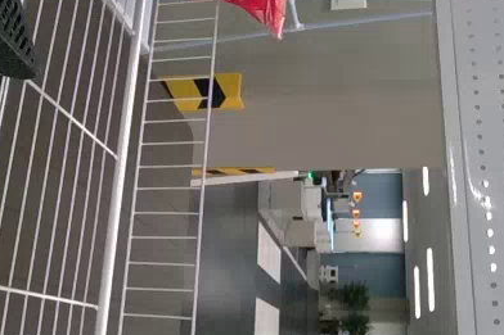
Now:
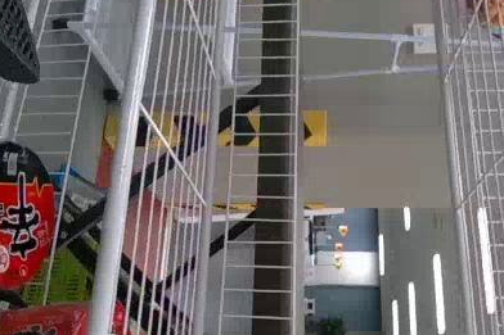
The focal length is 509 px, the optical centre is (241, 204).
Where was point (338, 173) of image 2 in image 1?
[360, 133]
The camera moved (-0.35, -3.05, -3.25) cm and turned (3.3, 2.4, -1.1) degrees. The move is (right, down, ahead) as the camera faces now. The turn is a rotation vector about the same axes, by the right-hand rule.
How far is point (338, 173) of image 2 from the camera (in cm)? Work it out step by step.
In image 1: (360, 133)
Lens distortion: small
Without the rotation = (360, 133) rotated by (-3.3, -2.4, 1.1) degrees = (338, 165)
Disparity in y = 165 − 173 = -8 px, too small to triangulate
Estimated depth ≈ 200.1 cm
